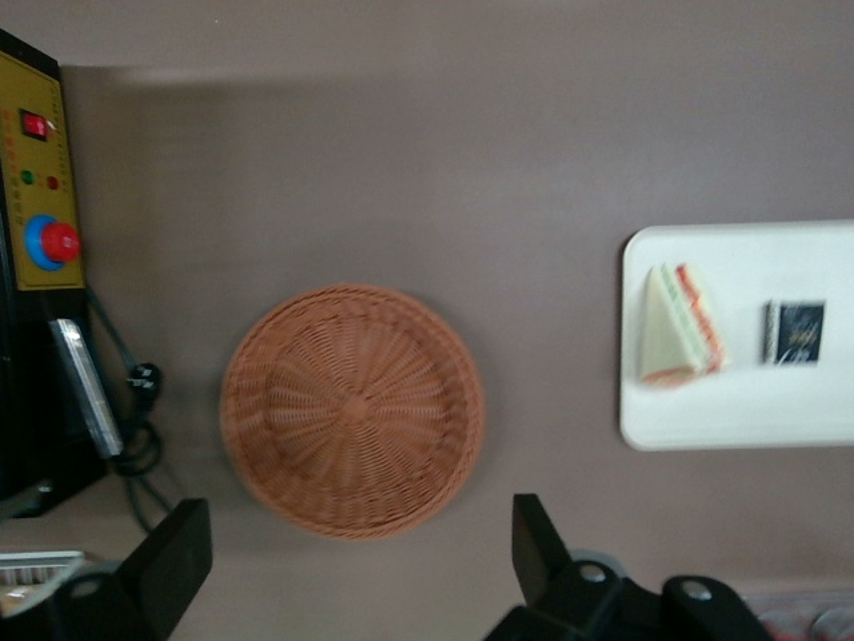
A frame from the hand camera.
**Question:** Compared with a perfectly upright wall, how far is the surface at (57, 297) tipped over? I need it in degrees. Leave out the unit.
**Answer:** 1

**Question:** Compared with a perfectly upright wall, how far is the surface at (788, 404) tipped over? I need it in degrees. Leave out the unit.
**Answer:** 90

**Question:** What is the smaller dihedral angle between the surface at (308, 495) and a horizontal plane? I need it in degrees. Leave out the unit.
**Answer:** 48

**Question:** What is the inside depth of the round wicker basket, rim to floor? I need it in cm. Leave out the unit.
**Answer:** 4.3

